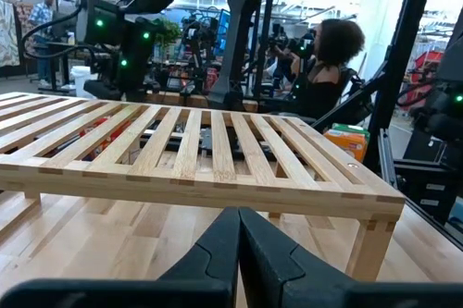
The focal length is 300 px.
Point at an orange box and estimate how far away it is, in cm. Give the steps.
Pixel: (352, 142)
Opposite edges: (334, 129), (365, 150)
Size in pixels = √((365 - 334)² + (150 - 129)²) = 37 px
Real size ≈ 8.7 cm
Distance from the camera = focal length · real size / size in pixels = 300 · 8.7 / 37 = 70.5 cm
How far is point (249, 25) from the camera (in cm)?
67.7
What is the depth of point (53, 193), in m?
0.189
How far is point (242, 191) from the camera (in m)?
0.192
